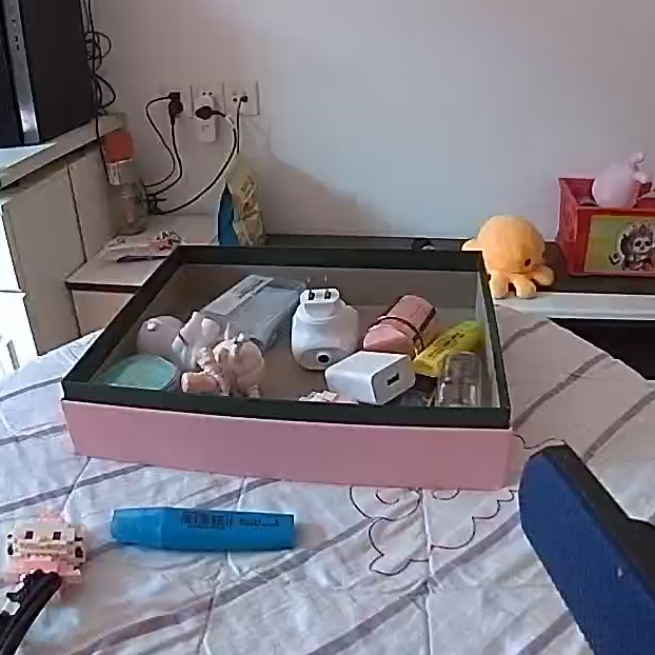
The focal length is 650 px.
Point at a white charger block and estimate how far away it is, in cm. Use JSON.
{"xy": [370, 375], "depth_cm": 41.4}
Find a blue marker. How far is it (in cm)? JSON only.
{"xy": [159, 528], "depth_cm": 33.5}
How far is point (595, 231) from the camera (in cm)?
122.9
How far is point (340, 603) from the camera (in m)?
0.29
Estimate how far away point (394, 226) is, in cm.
157.0
